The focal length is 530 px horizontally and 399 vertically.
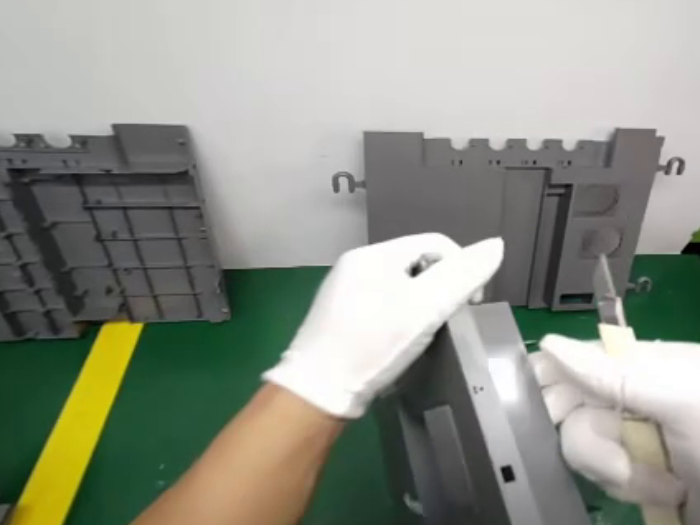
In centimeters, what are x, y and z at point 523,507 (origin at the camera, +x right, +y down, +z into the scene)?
(7.0, 13.1, 20.7)

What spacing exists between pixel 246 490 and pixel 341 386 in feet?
0.21

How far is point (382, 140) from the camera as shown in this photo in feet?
2.05

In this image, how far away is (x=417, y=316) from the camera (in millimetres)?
241

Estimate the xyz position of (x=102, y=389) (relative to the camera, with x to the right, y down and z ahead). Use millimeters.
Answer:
(-288, 204, 749)

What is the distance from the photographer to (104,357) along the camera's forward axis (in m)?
0.79

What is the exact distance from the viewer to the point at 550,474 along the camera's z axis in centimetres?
21.1

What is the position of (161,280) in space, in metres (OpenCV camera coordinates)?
(-0.238, 0.030, 0.786)

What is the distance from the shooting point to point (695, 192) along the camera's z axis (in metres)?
0.71

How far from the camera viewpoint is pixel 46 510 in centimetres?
65.0

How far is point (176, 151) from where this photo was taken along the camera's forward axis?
0.65 metres

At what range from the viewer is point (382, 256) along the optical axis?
280 millimetres

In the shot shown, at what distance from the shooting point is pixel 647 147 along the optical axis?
616 mm

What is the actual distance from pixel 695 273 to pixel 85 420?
95.7 centimetres
